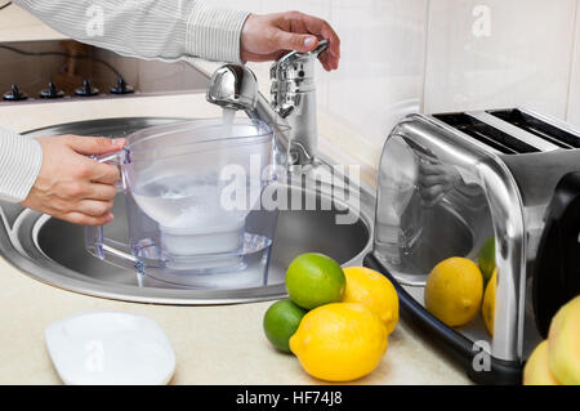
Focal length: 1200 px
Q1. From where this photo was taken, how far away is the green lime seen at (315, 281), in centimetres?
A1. about 104.4 cm

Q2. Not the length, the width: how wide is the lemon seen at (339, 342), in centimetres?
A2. about 6.6 cm

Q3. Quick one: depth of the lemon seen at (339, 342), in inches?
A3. about 39.4 in

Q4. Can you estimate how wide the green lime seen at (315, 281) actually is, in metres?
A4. about 0.051 m

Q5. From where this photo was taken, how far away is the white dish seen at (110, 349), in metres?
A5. about 1.016 m

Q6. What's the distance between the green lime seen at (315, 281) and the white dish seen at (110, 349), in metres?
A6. about 0.186 m

